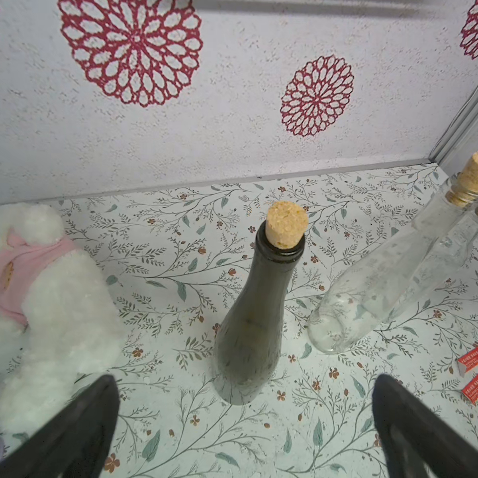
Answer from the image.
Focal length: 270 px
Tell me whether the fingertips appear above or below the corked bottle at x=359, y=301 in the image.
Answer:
Below
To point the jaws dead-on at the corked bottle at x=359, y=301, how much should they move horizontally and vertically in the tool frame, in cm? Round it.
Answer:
Right by 13 cm; down by 13 cm
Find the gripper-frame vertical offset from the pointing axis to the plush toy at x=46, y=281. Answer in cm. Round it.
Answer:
Down by 12 cm
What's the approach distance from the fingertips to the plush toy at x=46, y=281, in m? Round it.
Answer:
0.23 m
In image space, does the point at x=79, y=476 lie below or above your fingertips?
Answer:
Below
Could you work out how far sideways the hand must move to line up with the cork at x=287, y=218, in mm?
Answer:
Right by 20 mm
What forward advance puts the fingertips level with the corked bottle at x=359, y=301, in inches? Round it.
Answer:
8 in
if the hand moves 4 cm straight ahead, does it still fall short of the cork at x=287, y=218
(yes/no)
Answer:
Yes
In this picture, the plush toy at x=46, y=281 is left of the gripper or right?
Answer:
Left
